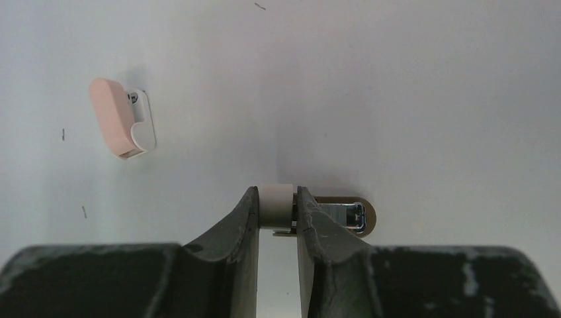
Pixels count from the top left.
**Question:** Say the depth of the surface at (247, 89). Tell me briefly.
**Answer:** Estimated at 9.1 inches.

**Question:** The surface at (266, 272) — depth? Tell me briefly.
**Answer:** Depth: 8.2 inches.

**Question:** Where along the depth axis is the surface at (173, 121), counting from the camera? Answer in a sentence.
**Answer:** It's about 9.9 inches away.

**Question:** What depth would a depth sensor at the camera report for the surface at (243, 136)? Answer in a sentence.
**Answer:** It's 9.0 inches away.

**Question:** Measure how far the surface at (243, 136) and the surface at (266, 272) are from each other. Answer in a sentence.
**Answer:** That's roughly 4.1 inches.

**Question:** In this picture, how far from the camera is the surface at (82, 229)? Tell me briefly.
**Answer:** Approximately 10.5 inches.

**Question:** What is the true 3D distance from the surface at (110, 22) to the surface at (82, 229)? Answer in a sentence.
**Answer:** My estimate is 8.2 inches.

